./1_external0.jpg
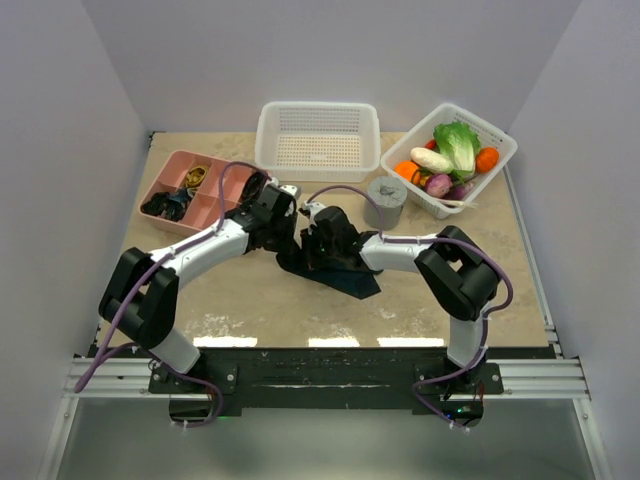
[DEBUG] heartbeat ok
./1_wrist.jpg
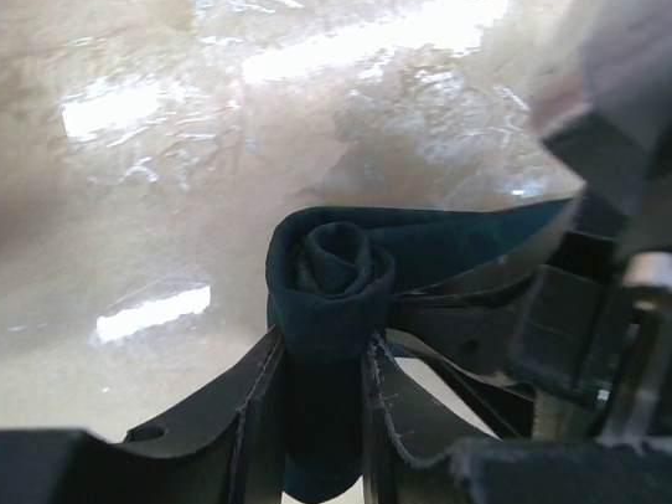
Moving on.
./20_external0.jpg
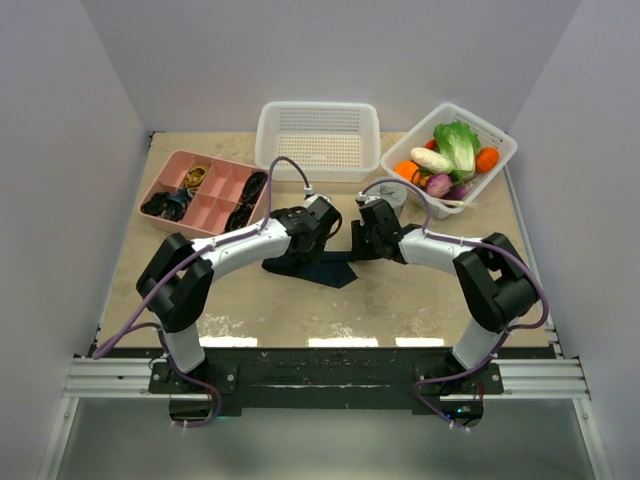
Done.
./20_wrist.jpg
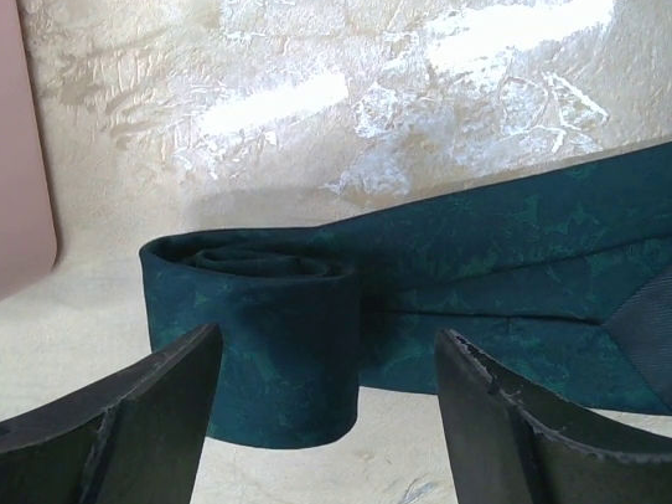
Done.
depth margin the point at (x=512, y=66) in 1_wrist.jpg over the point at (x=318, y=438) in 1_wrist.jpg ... 7.1 centimeters
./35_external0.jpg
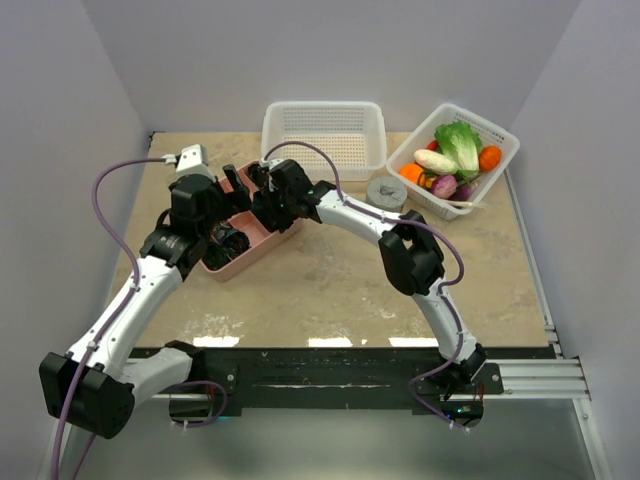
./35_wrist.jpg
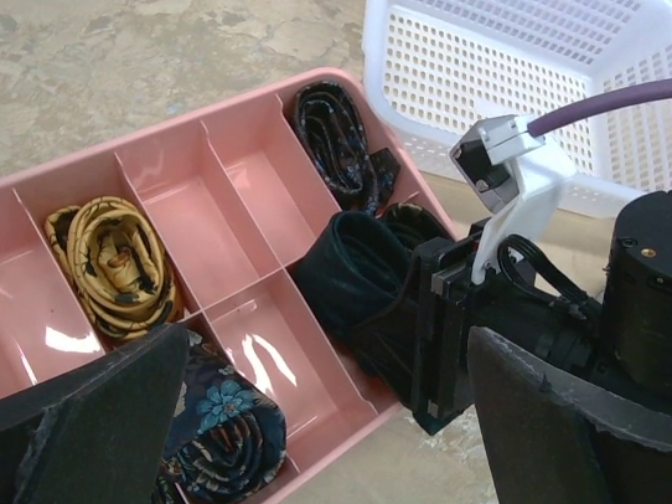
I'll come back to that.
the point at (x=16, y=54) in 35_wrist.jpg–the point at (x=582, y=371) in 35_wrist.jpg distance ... 45.4 centimeters
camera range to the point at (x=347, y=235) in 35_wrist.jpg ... 31.8 centimeters
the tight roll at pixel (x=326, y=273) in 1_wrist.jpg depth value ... 13.8 centimeters
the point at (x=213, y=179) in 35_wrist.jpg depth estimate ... 36.1 centimeters
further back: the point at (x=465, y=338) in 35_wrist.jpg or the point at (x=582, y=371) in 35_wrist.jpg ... the point at (x=465, y=338) in 35_wrist.jpg
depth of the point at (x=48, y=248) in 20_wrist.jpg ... 22.4 centimeters
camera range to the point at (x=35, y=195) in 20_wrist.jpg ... 21.4 centimeters
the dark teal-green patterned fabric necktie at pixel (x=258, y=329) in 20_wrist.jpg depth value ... 15.8 centimeters
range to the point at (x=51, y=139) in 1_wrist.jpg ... 18.1 centimeters
